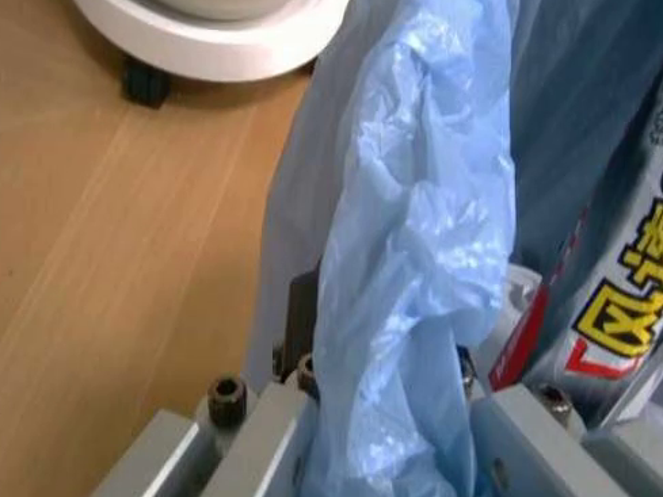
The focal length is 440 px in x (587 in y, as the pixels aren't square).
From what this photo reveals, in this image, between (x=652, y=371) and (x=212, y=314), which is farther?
(x=212, y=314)

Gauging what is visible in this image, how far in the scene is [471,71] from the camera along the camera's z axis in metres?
0.10

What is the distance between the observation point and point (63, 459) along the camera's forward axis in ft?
1.30

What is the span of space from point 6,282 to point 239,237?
0.24 m

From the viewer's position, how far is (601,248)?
128mm

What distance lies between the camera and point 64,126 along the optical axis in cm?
53.8

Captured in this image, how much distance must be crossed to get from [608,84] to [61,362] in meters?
0.47

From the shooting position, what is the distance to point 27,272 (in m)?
0.46

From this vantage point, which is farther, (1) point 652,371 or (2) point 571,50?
(2) point 571,50

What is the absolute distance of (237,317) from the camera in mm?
494

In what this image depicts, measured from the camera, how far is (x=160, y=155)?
0.56m

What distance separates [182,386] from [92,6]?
35.3 cm

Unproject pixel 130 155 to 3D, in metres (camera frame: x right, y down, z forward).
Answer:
(-0.250, -0.087, 0.544)

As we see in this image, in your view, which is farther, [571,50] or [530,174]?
[530,174]

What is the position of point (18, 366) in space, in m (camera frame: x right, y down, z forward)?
(-0.306, 0.086, 0.418)

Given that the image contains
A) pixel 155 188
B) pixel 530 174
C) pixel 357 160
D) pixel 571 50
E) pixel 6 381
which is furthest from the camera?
pixel 155 188

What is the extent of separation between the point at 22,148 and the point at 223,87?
0.833 feet

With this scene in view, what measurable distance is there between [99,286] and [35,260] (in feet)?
0.23

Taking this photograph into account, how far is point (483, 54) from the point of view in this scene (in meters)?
0.10

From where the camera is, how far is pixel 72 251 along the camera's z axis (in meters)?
0.48

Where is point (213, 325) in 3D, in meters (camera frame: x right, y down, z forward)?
(-0.131, 0.064, 0.483)

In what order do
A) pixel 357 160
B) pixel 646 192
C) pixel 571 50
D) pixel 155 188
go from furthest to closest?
pixel 155 188 → pixel 571 50 → pixel 646 192 → pixel 357 160
